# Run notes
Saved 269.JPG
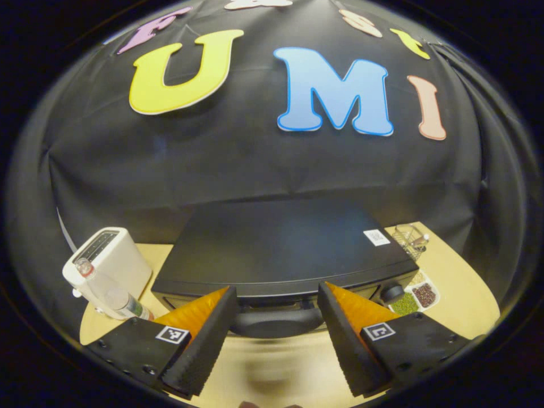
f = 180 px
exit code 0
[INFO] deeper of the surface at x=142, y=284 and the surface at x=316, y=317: the surface at x=142, y=284
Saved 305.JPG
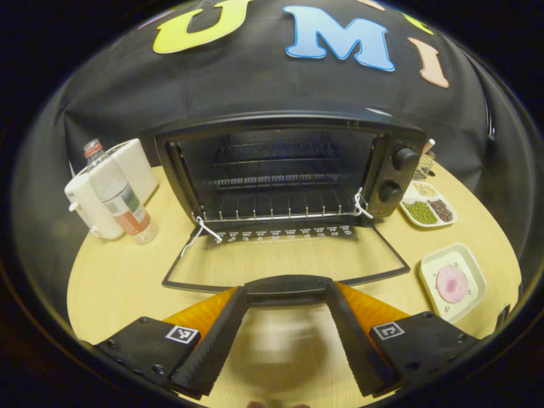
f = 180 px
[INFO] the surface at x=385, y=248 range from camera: 22.3 centimetres
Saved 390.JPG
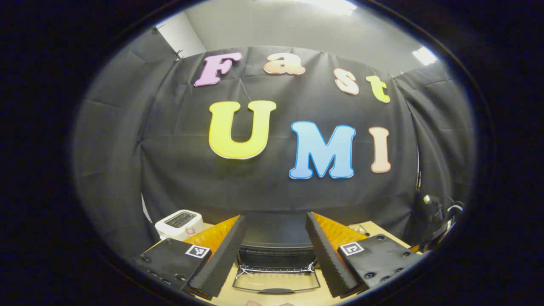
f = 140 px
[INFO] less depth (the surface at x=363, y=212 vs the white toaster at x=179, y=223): the white toaster at x=179, y=223
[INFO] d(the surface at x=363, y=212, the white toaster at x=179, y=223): 97.7 centimetres
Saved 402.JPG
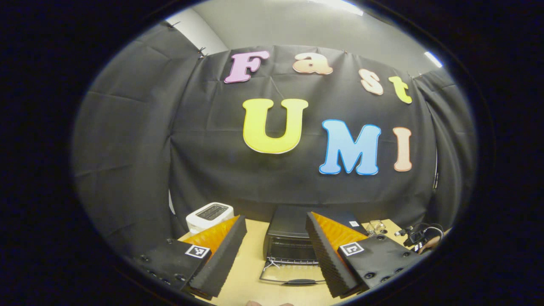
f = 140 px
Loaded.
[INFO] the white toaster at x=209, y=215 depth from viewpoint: 47.3 centimetres
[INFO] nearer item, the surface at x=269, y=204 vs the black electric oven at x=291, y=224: the black electric oven at x=291, y=224
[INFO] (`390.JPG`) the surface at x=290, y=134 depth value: 64.4 centimetres
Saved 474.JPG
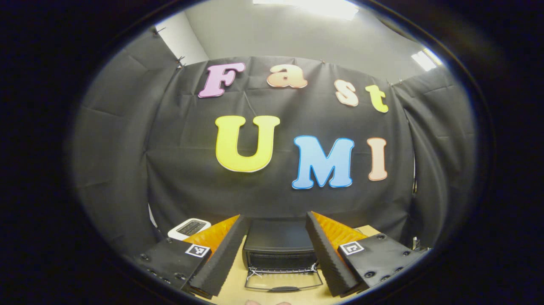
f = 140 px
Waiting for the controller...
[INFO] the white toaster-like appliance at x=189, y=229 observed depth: 44.2 centimetres
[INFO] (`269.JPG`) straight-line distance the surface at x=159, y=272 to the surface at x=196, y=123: 37.6 centimetres
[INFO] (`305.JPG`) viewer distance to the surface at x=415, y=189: 31.9 centimetres
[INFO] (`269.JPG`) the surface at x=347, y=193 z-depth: 50.5 centimetres
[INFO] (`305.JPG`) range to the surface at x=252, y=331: 16.0 centimetres
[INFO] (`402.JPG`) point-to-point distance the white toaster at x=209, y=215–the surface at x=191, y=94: 89.2 centimetres
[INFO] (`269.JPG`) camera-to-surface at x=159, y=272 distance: 18.0 centimetres
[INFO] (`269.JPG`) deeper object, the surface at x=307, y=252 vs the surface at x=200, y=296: the surface at x=307, y=252
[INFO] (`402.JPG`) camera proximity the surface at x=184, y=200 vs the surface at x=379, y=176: the surface at x=379, y=176
